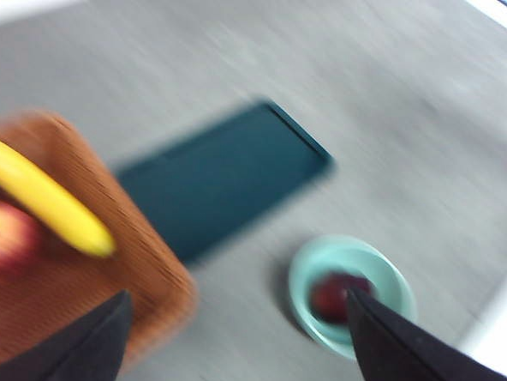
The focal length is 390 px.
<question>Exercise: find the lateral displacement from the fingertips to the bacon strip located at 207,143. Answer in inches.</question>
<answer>no bacon strip in this image</answer>
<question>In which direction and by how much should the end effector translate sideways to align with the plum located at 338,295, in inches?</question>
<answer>3.8 in to the right</answer>
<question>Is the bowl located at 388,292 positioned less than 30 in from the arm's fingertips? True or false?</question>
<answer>true</answer>
